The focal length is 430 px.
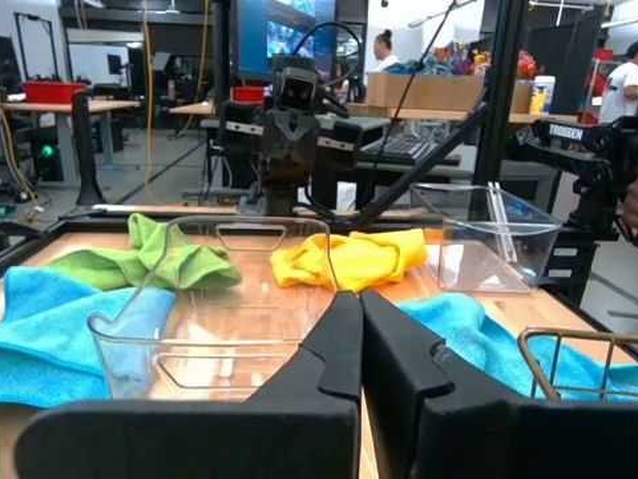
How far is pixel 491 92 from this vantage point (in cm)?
72.5

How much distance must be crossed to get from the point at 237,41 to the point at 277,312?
871mm

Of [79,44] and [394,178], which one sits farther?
[79,44]

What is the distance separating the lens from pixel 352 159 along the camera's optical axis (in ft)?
1.958

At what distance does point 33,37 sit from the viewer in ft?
15.251

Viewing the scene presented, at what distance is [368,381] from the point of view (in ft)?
0.292

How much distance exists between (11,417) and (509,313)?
0.513 meters

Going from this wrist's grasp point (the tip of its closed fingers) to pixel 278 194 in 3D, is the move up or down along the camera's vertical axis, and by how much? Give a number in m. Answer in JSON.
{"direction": "up", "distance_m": 0.097}

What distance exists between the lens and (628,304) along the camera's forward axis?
2544 mm

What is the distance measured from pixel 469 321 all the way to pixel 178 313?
0.309m

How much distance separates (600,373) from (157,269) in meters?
0.465

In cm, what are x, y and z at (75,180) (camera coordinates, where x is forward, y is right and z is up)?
(442.3, -251.8, 61.0)

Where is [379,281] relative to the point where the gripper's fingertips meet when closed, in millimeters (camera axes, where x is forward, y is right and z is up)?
(466, 71, -36)

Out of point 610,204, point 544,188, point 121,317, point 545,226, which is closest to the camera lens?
point 121,317

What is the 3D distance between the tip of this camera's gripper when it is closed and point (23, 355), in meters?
0.336

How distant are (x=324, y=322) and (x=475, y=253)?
50.5 cm

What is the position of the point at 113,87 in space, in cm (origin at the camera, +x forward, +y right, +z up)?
(503.5, -241.0, 178.5)

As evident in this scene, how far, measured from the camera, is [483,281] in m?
0.568

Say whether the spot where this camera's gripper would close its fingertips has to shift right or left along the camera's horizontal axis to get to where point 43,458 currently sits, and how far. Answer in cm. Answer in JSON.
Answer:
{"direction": "left", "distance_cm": 3.3}

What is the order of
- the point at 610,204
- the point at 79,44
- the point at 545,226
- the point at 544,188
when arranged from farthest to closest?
the point at 79,44, the point at 544,188, the point at 610,204, the point at 545,226

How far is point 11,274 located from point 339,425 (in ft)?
1.705

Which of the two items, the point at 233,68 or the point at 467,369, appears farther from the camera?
the point at 233,68

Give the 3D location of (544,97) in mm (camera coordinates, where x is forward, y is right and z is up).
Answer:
(2450, 1287, 808)

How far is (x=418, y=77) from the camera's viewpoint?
7.745 feet

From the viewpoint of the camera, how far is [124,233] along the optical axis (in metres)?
0.735

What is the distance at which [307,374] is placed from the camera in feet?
0.215

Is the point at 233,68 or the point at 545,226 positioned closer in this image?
the point at 545,226
